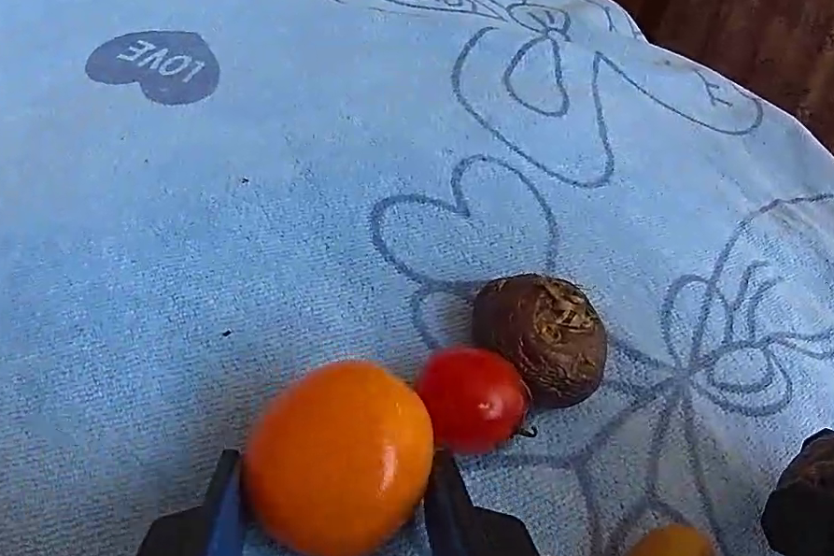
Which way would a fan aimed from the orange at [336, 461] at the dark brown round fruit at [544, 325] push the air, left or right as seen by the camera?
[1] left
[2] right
2
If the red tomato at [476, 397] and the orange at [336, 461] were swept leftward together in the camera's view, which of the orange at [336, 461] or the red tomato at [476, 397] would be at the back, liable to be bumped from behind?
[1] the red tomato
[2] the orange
1
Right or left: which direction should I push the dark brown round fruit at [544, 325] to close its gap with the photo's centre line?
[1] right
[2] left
2
